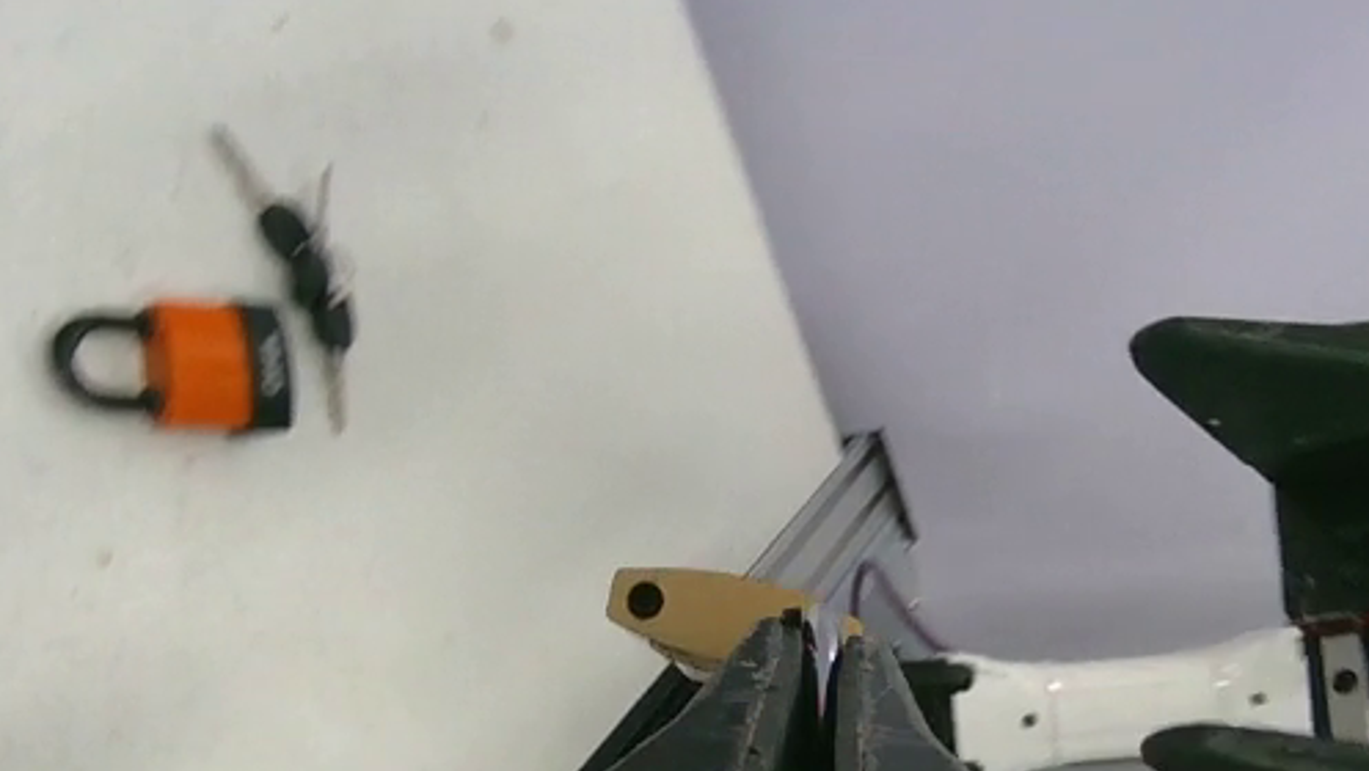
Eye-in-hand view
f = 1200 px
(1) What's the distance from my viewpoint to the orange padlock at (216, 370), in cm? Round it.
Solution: 39 centimeters
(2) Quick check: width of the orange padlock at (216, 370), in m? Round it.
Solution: 0.04 meters
